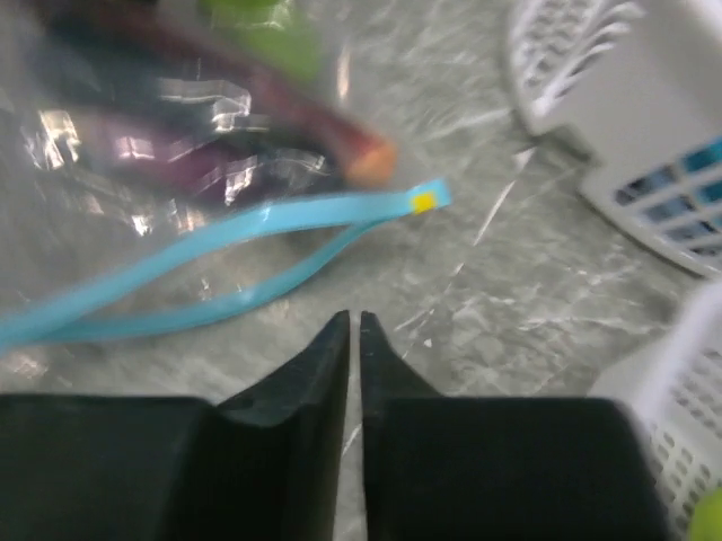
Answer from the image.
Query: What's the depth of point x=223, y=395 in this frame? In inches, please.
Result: Point x=223, y=395 sits about 10.0 in away.
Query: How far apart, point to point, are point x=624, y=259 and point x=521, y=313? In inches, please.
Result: Close to 3.9 in.
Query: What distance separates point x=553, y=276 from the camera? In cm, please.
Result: 31.5 cm.
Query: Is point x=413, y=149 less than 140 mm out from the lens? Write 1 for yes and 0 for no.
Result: 0
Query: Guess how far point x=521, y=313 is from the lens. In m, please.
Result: Roughly 0.303 m from the viewpoint.
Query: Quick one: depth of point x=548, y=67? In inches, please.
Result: That's 11.9 in.
